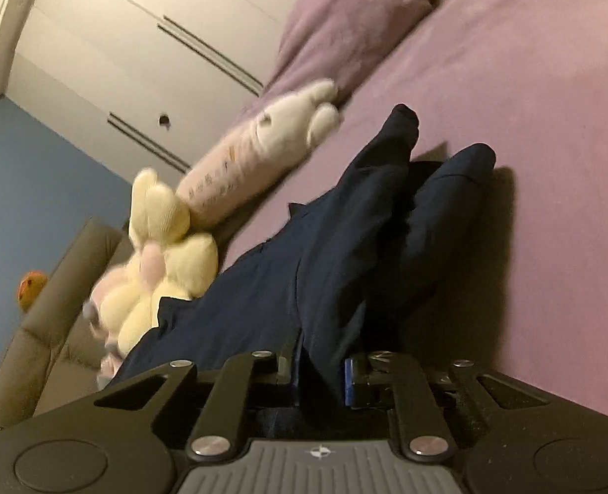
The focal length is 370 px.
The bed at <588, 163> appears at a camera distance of 0.19 meters.
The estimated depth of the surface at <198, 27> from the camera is 1.84 meters.
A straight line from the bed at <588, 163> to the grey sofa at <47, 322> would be 1.92 meters long.
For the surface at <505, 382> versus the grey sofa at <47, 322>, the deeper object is the grey sofa at <47, 322>.
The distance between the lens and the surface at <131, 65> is 2.00 meters.
